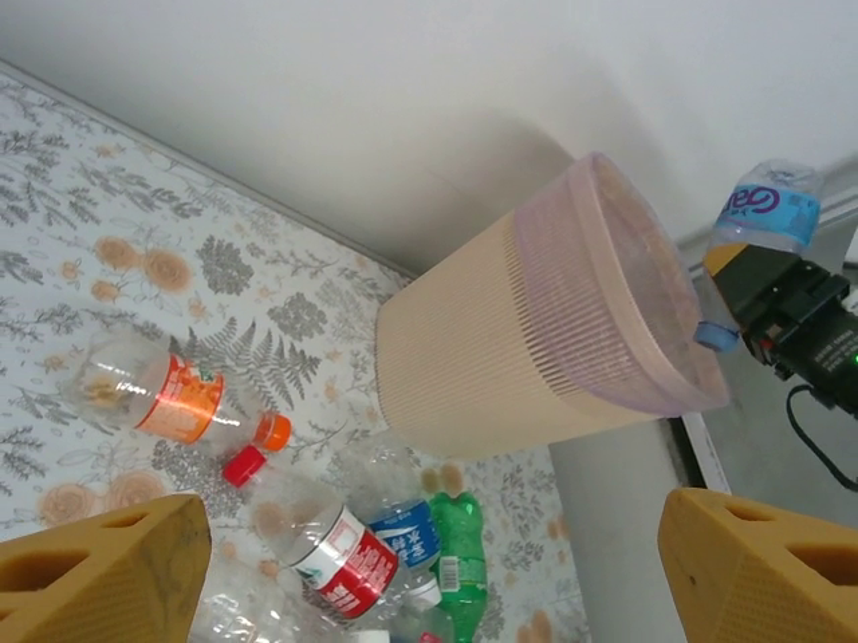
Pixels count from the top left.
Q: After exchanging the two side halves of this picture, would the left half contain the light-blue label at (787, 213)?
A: yes
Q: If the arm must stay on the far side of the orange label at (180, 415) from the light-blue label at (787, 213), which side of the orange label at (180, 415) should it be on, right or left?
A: left
